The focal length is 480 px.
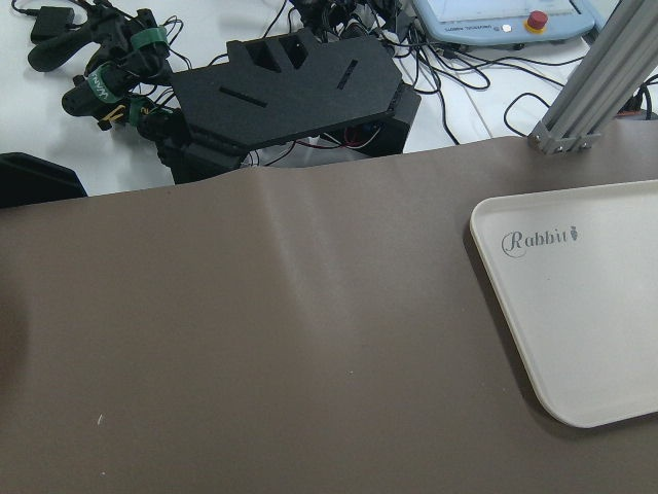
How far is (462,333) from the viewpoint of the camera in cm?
41.3

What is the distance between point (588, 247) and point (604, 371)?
12.5 cm

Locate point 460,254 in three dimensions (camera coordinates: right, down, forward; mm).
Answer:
(124, 5, 453)

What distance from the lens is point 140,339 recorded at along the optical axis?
0.379 metres

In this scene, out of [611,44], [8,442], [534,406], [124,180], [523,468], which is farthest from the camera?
[124,180]

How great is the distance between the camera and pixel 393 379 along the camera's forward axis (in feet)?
1.269

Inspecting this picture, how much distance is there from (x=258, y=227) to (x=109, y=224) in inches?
5.16

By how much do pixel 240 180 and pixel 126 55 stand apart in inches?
9.56

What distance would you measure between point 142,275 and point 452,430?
0.283 meters

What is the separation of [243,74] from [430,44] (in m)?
0.395

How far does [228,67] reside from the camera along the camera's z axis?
509 mm

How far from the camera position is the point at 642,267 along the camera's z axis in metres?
0.468

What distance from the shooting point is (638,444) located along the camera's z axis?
38.3 centimetres

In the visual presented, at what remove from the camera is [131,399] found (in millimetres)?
356

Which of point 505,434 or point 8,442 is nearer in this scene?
point 8,442

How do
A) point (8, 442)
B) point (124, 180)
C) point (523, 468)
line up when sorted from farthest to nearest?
point (124, 180) → point (523, 468) → point (8, 442)

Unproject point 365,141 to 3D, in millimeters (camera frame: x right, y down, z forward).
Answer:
(46, -138, 608)

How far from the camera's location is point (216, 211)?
44.4cm

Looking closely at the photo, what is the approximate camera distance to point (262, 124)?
47.5cm

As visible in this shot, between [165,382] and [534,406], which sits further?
[534,406]

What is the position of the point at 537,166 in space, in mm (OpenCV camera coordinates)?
(225, -91, 519)

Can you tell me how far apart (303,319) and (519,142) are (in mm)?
322

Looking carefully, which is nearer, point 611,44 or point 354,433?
point 354,433
